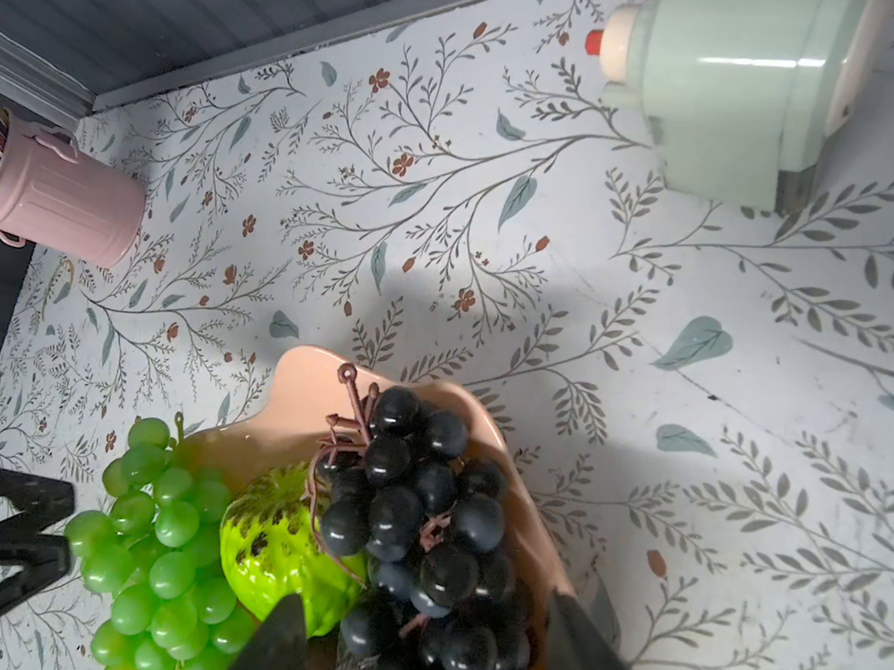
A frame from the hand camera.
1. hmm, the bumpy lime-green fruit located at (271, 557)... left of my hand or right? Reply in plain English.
The bumpy lime-green fruit located at (271, 557) lies to the gripper's left.
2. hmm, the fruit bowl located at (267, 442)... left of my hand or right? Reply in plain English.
The fruit bowl located at (267, 442) lies to the gripper's left.
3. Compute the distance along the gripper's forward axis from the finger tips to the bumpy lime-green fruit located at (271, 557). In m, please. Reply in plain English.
The approach depth from the fingertips to the bumpy lime-green fruit located at (271, 557) is about 0.084 m.
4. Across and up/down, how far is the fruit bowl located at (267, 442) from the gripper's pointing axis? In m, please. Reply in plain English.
The alignment correction needed for the fruit bowl located at (267, 442) in the gripper frame is 0.088 m left and 0.077 m down.
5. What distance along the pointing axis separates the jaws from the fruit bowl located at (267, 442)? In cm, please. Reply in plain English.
The forward distance from the fingertips along the gripper's axis to the fruit bowl located at (267, 442) is 15.2 cm.
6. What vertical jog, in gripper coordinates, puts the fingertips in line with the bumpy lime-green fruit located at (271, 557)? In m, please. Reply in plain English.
The gripper's vertical error to the bumpy lime-green fruit located at (271, 557), expressed in its own frame, is 0.079 m down.
